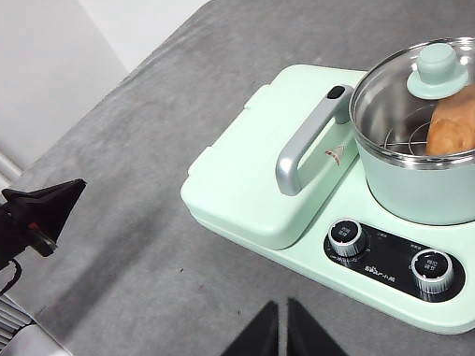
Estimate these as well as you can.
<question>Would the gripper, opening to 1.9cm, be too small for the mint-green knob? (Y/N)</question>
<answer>Y</answer>
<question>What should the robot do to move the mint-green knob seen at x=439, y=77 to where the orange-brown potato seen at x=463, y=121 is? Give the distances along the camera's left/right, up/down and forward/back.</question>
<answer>right 2.5cm / down 3.3cm / forward 1.3cm</answer>
